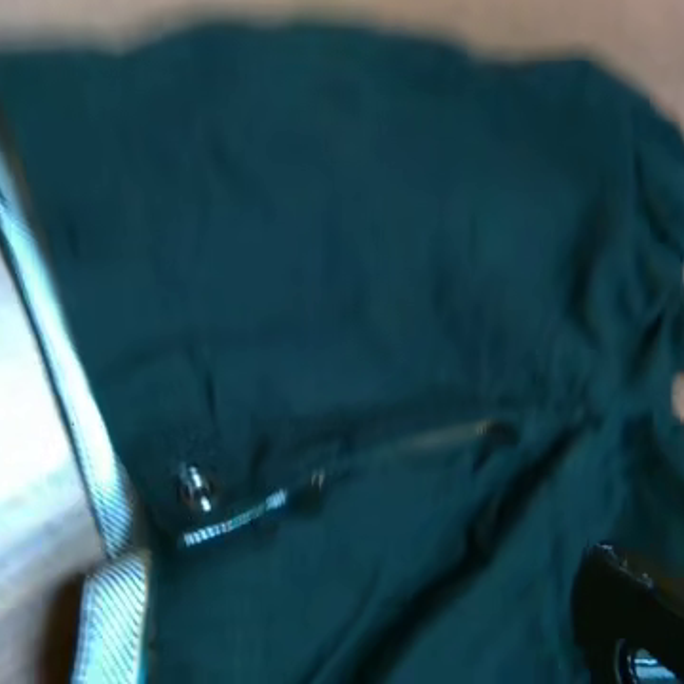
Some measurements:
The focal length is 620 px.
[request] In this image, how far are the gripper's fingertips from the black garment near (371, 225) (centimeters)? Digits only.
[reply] 24.2
